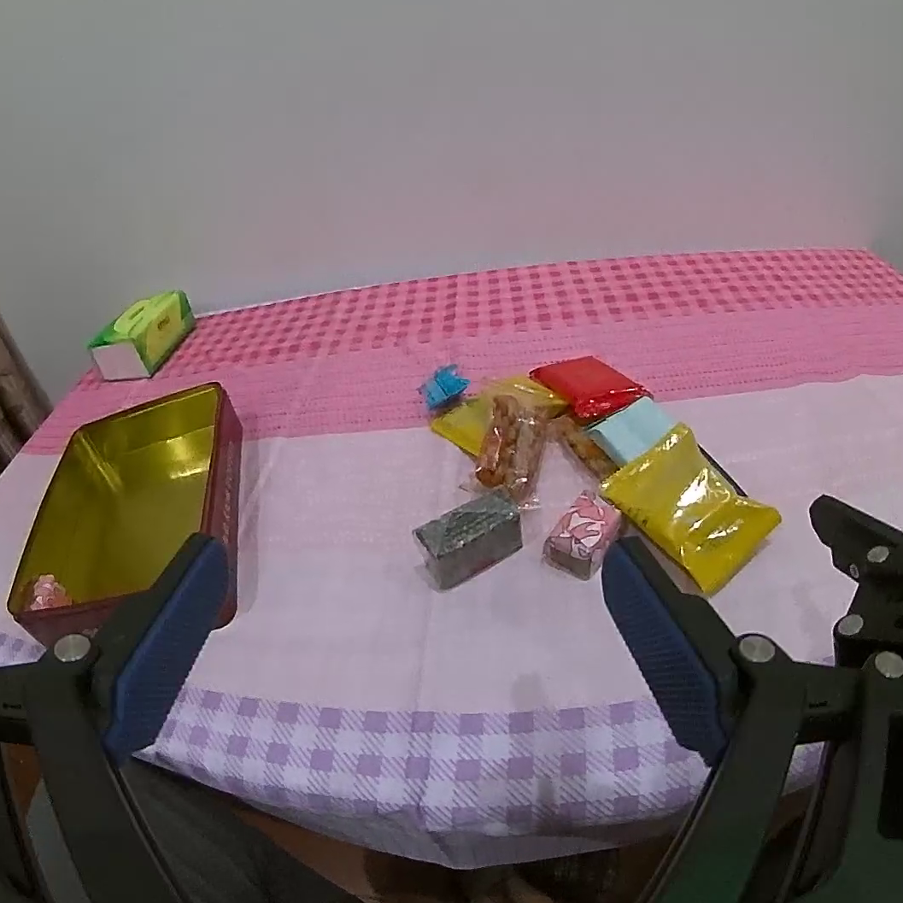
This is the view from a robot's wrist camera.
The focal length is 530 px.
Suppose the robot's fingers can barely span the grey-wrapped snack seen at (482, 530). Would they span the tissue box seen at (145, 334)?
no
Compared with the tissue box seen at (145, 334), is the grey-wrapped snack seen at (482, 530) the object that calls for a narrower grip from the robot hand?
yes
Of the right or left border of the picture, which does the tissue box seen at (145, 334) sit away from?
right
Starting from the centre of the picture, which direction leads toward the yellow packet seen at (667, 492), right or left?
right
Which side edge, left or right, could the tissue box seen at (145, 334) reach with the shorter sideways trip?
left
